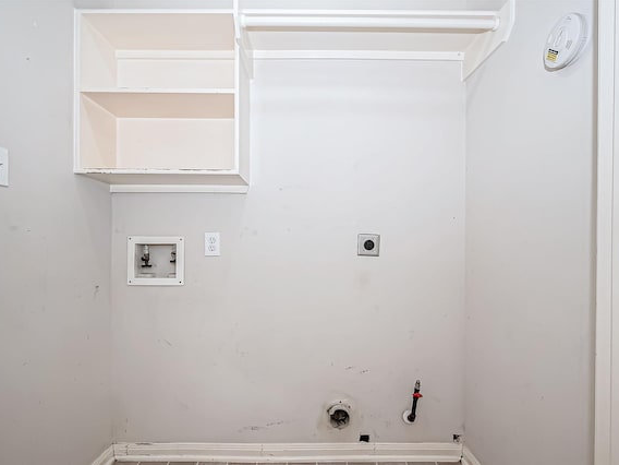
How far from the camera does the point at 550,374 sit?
3.70 feet

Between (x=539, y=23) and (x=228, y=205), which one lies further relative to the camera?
(x=228, y=205)

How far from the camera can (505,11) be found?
1.36m

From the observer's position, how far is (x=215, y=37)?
1.51 m

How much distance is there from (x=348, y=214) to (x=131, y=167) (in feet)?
3.52

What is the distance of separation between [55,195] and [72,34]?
0.64m

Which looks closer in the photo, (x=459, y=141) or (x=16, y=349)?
(x=16, y=349)

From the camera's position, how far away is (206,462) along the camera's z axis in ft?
5.57

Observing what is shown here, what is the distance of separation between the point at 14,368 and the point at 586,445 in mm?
1720

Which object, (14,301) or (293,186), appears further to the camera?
(293,186)

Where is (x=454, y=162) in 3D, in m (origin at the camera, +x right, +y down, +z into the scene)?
(0.70, -0.34, 1.71)

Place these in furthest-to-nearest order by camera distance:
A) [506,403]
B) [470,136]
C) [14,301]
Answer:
[470,136] > [506,403] > [14,301]

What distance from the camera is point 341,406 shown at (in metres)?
1.70

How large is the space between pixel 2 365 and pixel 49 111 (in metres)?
0.85

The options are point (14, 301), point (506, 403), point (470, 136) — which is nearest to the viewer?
point (14, 301)

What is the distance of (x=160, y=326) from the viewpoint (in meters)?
1.69

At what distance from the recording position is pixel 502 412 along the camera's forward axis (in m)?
1.40

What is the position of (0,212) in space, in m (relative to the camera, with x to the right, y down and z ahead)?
(-0.93, -0.06, 1.03)

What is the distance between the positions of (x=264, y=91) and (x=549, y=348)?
5.05 feet

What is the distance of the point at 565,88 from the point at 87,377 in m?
2.08

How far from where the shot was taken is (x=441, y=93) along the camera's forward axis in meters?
1.70

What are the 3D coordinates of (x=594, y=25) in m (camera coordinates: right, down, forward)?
(0.77, -0.56, 0.96)

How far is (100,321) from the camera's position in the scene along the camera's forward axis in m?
1.60
